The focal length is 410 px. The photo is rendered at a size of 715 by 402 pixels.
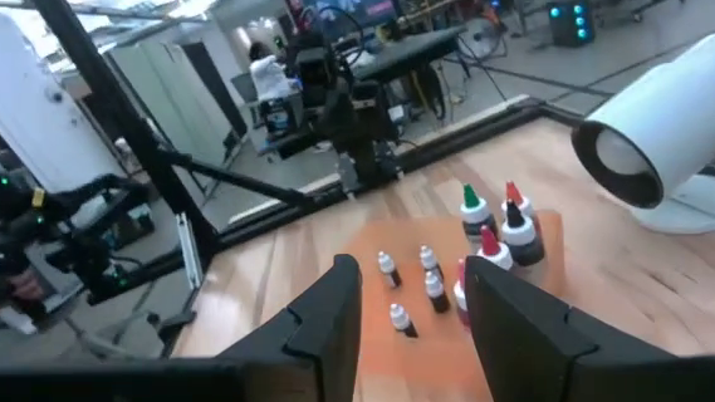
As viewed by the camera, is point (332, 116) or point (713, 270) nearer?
point (713, 270)

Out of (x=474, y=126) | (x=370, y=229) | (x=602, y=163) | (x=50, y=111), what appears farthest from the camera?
(x=50, y=111)

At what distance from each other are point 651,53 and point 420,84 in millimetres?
2080

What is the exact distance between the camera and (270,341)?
0.06m

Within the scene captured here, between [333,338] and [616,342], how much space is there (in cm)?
4.4

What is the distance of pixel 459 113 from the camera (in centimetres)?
345.3

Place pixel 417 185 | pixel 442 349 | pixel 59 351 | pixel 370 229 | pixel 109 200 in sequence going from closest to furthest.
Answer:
1. pixel 442 349
2. pixel 370 229
3. pixel 417 185
4. pixel 109 200
5. pixel 59 351

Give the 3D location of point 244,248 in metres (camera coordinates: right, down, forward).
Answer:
(-0.223, 0.093, 0.818)

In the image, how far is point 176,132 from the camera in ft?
14.33

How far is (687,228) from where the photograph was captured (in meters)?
0.39

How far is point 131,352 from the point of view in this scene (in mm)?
2305

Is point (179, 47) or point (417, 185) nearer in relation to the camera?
point (417, 185)

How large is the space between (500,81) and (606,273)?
3.96 m

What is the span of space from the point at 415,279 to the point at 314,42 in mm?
406

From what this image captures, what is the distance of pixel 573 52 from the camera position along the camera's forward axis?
394.3 centimetres

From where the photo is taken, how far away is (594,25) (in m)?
4.13

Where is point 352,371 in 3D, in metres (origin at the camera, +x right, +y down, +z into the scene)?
(-0.001, 0.037, 0.089)

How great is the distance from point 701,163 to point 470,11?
4736mm

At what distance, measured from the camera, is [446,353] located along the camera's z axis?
1.127ft

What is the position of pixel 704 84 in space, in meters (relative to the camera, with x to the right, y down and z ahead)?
(0.306, -0.102, 0.343)

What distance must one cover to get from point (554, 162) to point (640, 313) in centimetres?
32.9

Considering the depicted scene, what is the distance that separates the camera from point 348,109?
0.62 meters

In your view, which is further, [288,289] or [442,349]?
[288,289]
